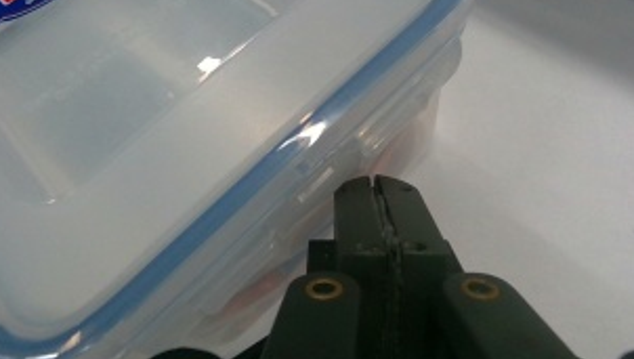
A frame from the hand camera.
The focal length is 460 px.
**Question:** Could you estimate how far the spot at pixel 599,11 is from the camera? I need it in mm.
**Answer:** 166 millimetres

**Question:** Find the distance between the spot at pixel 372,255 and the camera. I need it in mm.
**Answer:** 76 millimetres

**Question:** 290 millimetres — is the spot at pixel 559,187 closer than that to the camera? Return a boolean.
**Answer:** True

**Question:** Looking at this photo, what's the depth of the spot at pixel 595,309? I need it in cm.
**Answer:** 12.3 centimetres

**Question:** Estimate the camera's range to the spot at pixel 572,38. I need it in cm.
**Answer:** 16.3 centimetres

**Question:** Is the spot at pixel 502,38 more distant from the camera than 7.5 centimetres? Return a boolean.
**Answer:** True

